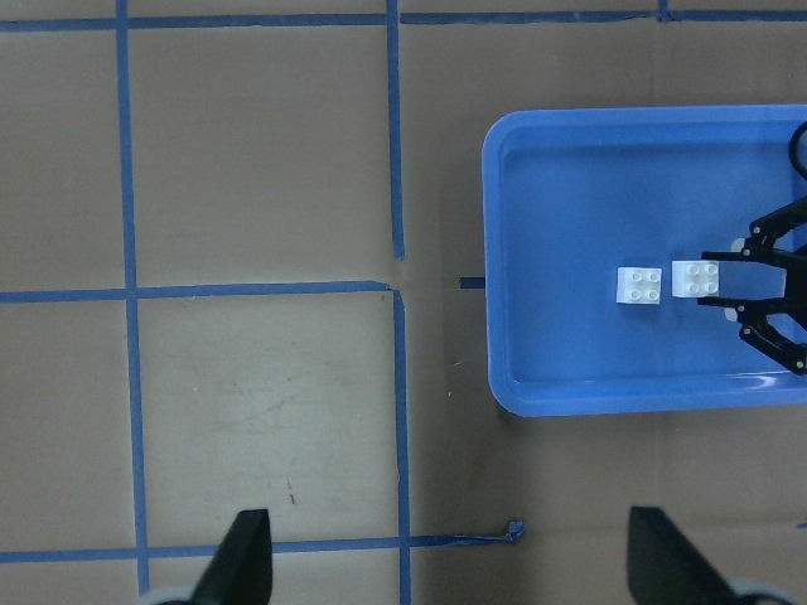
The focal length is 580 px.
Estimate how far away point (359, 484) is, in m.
0.54
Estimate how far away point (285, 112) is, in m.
0.52
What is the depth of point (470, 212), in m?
0.53
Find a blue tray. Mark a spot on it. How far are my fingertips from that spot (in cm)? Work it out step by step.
Where the fingertips would meet: pixel (452, 514), depth ~ 16.0 cm
Blue tray: pixel (595, 192), depth ~ 53.5 cm
Ahead = object depth - fingertip depth = 53.5 - 16.0 = 37.5 cm
Right of the fingertips ~ 16.0 cm
Down from the fingertips ~ -16.1 cm
Total distance = sqrt(ahead**2 + right**2 + down**2) = sqrt(37.5**2 + 16.0**2 + (-16.1)**2) = 43.8 cm
